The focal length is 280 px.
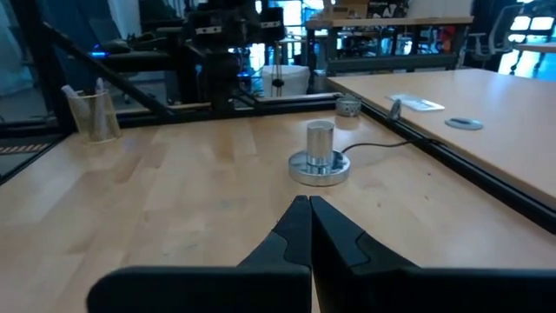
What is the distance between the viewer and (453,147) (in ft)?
1.774

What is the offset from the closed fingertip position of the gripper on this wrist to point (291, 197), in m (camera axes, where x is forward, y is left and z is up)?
(0.286, -0.004, -0.037)

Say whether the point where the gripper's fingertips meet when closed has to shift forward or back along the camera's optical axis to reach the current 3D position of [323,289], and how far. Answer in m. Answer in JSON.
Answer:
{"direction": "back", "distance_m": 0.029}

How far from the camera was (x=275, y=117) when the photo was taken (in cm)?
74.3

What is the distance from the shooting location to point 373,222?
0.336 m

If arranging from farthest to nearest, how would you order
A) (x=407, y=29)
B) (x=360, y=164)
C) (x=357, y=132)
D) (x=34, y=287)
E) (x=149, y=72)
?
1. (x=407, y=29)
2. (x=149, y=72)
3. (x=357, y=132)
4. (x=360, y=164)
5. (x=34, y=287)

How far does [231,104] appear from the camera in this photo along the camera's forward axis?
0.737 meters

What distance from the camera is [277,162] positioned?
0.502 m

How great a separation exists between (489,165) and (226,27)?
20.23 inches

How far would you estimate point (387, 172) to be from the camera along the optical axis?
45.3 centimetres

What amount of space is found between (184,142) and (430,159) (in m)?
0.483

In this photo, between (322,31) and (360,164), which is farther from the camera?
(322,31)

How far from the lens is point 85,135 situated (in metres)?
0.614

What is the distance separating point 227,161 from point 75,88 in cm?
44.1

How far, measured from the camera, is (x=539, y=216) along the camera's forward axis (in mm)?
321

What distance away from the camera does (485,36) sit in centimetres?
367.6

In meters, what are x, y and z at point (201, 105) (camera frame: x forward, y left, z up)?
(0.773, 0.215, 0.142)

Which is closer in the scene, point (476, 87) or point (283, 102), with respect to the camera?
point (283, 102)

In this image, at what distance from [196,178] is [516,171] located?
1.627ft

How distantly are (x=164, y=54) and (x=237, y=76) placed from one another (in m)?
0.519

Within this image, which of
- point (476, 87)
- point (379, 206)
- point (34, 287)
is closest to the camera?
point (34, 287)

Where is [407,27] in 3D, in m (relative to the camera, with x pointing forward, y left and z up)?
(2.638, -1.192, 1.220)

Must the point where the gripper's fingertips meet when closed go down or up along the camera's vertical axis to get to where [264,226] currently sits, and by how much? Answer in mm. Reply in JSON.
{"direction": "down", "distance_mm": 64}

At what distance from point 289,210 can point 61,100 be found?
0.744 m

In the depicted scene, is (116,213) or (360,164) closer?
(116,213)

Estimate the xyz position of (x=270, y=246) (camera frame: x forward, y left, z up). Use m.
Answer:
(0.066, 0.002, -0.021)

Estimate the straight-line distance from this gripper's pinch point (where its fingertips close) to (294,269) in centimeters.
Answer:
7.4
